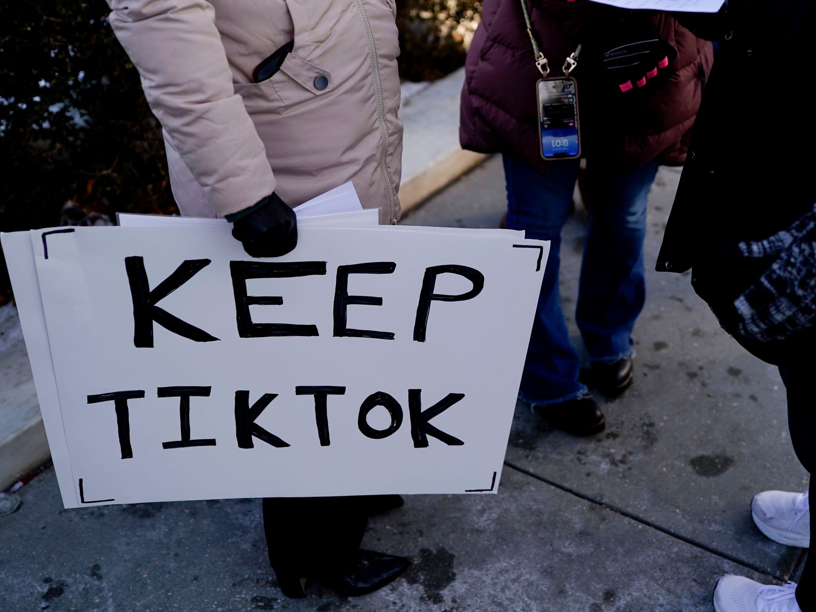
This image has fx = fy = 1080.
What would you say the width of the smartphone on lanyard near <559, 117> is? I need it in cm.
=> 7.0 cm
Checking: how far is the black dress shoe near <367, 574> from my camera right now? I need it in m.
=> 1.949 m
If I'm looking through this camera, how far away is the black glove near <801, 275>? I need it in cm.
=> 128.9 cm
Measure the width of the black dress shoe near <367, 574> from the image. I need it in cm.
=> 7.6 cm
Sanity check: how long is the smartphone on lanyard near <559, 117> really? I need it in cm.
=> 14.4 cm
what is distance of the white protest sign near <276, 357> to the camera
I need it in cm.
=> 165.6 cm
